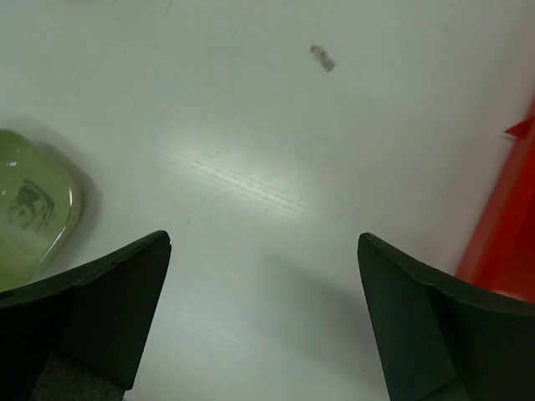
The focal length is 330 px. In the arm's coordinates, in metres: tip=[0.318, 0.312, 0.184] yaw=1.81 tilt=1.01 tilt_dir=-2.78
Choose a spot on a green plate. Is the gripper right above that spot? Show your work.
Green plate: at (39, 195)
Where the gripper would land: (301, 241)
Gap right in the image ~ -0.279 m
Gap up in the image ~ 0.045 m
Image right, in the arm's axes = (cos(yaw), sin(yaw)) = (cos(1.81), sin(1.81)) = (-0.237, 0.972)
Image up, in the arm's axes = (-sin(yaw), cos(yaw)) = (-0.972, -0.237)
Move = gap right * image right + gap up * image up = -0.279 * (-0.237, 0.972) + 0.045 * (-0.972, -0.237) = (0.022, -0.282) m
Goal = tip + move = (0.318, 0.312) + (0.022, -0.282) = (0.340, 0.030) m
Distance to move = sqrt(0.022**2 + (-0.282)**2) = 0.283 m
Lined up (within 0.02 m)? 0.283 >= 0.02, so no
